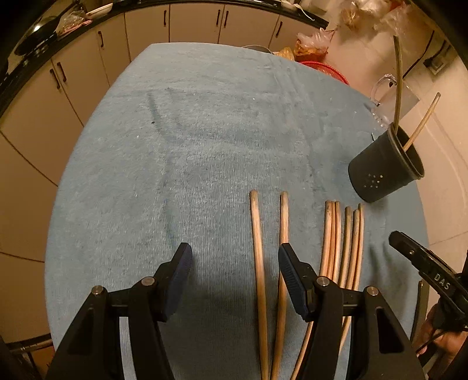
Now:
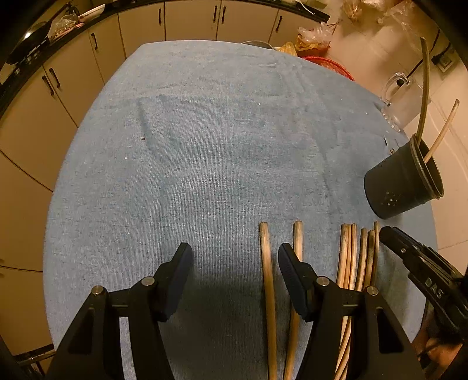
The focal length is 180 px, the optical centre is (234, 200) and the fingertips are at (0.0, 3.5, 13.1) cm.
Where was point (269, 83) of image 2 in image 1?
[264, 82]
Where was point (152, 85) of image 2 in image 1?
[161, 80]
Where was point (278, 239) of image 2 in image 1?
[266, 206]
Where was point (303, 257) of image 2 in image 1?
[289, 226]
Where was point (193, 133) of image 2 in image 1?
[196, 119]
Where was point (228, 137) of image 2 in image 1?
[225, 123]
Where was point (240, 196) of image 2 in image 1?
[234, 169]
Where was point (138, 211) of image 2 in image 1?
[146, 178]
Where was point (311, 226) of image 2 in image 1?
[296, 198]
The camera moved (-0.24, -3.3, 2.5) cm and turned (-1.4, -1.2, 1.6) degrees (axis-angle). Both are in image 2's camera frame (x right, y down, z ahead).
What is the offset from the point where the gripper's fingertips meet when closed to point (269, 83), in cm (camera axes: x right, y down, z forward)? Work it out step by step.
In image 1: (264, 82)
Lens distortion: too large to triangulate
Depth by eye: about 22.6 cm
Right of the camera: about 5.4 cm
Down from the camera: about -17.7 cm
From the fingertips = (right, down, depth) - fingertips = (5.4, -17.7, 22.6) - (0.0, 3.5, 13.1) = (5.4, -21.2, 9.5) cm
Would closing now pinch that exact spot? no
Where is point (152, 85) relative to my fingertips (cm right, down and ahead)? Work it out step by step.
In image 1: (161, 80)
Lens distortion: too large to triangulate
Depth by eye: about 19.0 cm
Right of the camera: about -11.1 cm
Down from the camera: about -15.7 cm
From the fingertips = (right, down, depth) - fingertips = (-11.1, -15.7, 19.0) - (0.0, 3.5, 13.1) = (-11.1, -19.2, 5.9) cm
Would closing now pinch that exact spot? no
